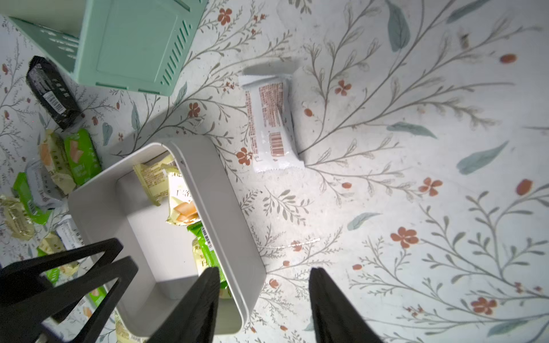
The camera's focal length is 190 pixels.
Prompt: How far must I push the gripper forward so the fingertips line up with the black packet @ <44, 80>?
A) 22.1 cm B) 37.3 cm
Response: A)

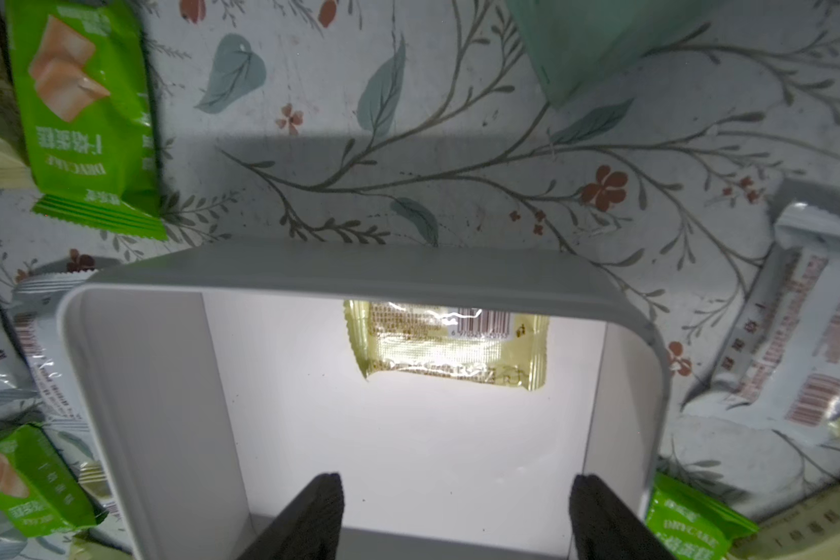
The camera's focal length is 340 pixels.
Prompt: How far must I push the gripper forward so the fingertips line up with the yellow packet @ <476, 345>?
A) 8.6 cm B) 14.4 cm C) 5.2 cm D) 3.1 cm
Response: C)

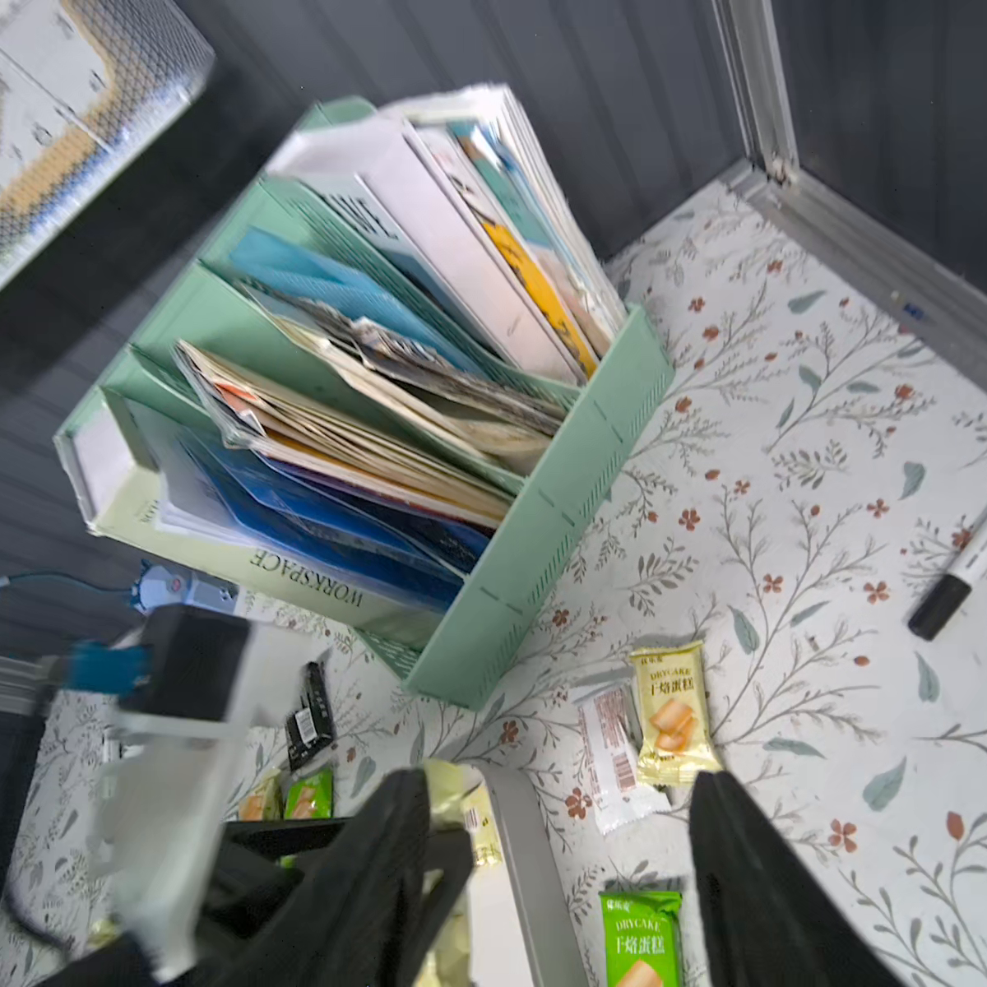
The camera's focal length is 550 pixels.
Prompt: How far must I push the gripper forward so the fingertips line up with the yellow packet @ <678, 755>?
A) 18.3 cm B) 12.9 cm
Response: A)

